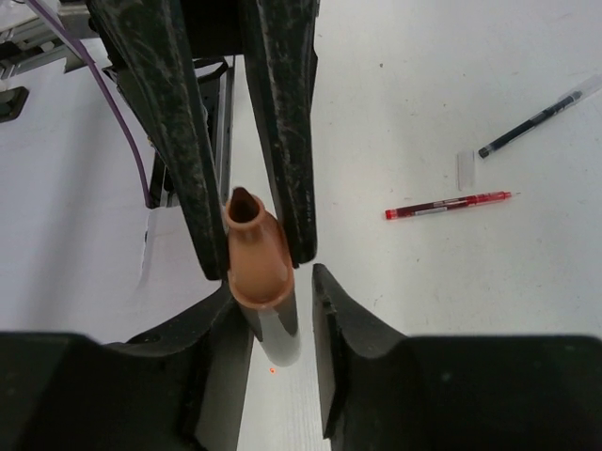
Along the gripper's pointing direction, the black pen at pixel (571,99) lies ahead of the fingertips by 249 millimeters.
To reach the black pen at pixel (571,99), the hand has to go right.
